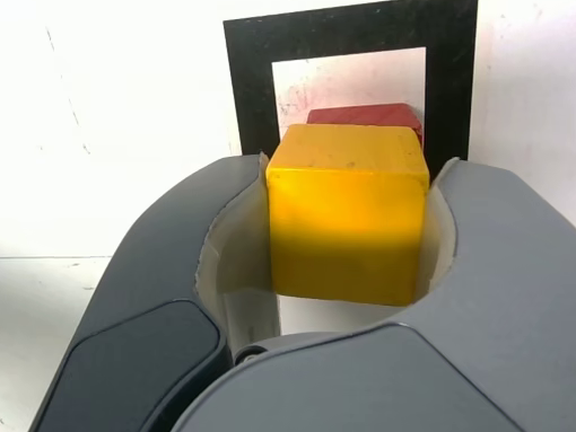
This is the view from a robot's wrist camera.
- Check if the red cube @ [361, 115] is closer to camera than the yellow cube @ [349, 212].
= no
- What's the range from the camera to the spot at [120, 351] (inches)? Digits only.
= 2.7
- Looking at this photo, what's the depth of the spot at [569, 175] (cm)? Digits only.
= 18.8
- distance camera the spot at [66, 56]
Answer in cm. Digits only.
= 18.8
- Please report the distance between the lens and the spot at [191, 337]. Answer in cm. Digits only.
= 6.9
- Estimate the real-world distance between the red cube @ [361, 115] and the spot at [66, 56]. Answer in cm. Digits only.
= 13.2
